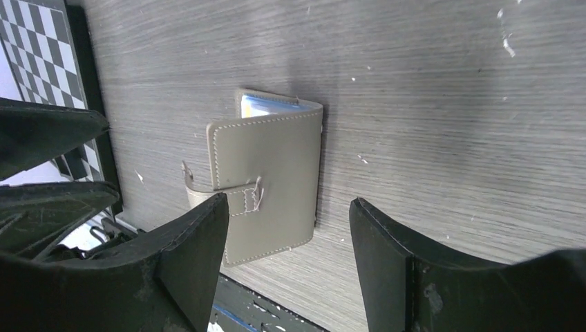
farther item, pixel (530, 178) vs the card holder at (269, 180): card holder at (269, 180)
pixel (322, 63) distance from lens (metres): 0.191
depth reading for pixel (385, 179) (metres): 0.192
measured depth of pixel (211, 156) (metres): 0.167
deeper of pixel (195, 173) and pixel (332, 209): pixel (195, 173)
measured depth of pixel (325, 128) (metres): 0.206
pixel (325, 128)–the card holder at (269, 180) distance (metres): 0.052
